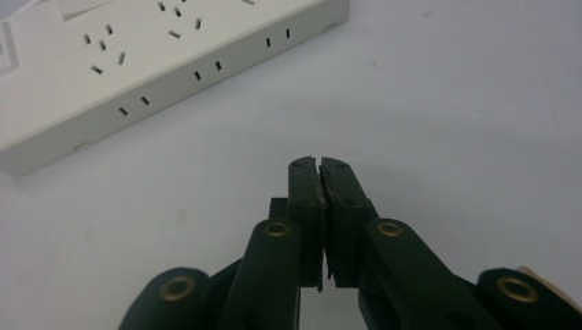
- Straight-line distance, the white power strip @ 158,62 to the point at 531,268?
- Approx. 201 millimetres.
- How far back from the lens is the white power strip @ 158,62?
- Approx. 153 millimetres.
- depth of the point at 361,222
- Approx. 75 millimetres.
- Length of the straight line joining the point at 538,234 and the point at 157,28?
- Approx. 215 millimetres.
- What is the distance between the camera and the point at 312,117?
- Approx. 163 millimetres.
